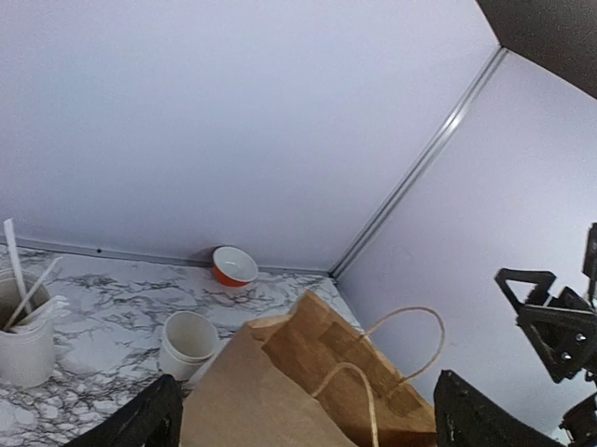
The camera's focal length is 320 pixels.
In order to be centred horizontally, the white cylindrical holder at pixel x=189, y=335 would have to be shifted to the right.
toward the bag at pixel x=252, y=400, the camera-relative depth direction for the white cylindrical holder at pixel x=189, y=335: closer
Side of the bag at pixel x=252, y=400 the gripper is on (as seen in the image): right
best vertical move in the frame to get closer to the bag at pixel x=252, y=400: down
